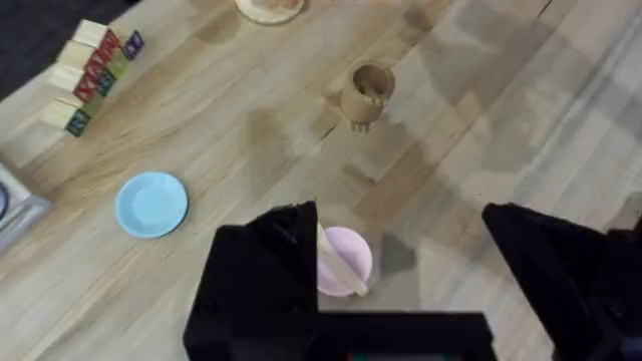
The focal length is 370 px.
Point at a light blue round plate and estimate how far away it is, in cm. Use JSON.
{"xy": [152, 196], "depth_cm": 42.7}
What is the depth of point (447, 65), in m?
0.52
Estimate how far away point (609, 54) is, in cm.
55.6
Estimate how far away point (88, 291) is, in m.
0.40
